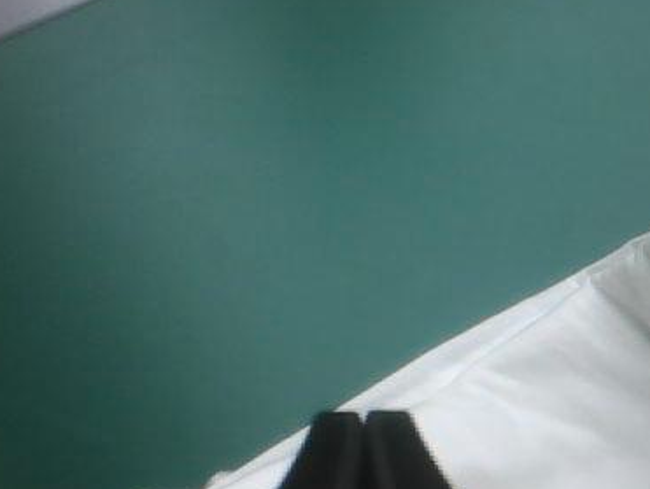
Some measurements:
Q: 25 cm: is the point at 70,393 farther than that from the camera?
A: Yep.
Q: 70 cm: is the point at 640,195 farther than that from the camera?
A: Nope.
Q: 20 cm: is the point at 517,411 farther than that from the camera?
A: Yep.
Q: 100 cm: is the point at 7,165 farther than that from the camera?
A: Nope.
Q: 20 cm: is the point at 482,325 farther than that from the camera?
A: Yep.
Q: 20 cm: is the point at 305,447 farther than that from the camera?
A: Nope.
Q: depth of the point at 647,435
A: About 35 cm.
